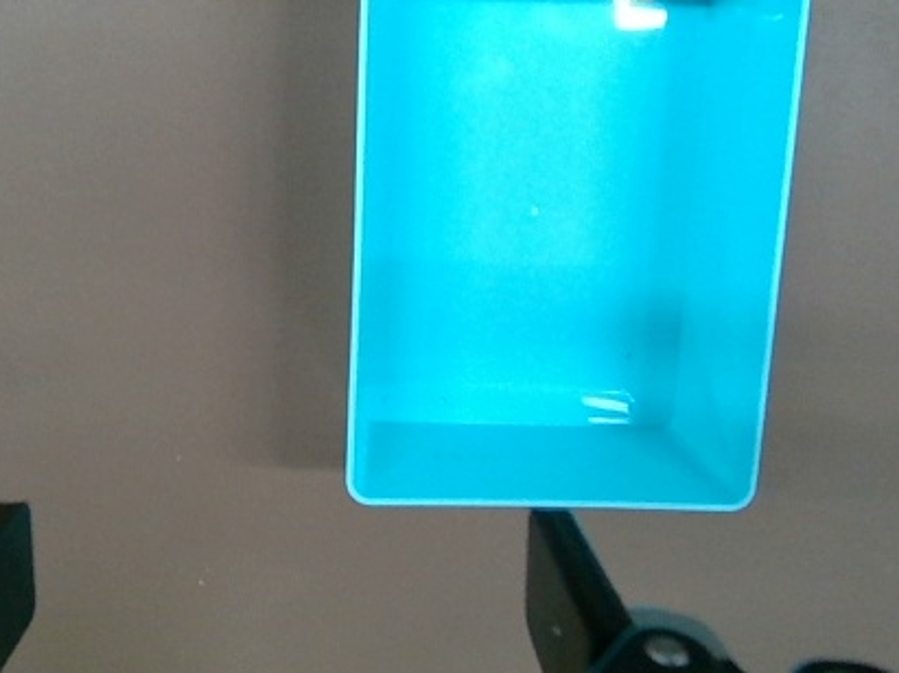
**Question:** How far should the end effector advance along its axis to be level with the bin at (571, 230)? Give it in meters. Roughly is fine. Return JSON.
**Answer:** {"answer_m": 0.40}

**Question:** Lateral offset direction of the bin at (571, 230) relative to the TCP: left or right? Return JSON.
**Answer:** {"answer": "right"}

